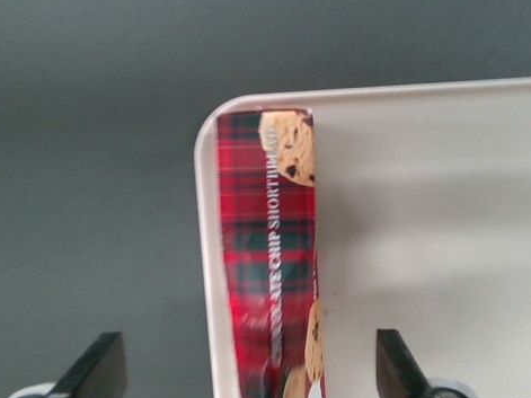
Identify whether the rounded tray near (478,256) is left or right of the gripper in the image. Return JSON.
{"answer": "right"}

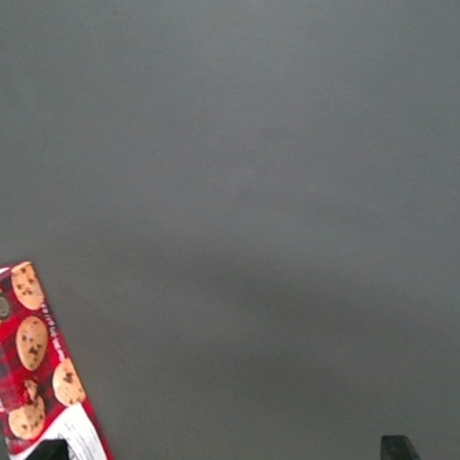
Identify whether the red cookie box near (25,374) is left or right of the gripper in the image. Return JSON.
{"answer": "left"}

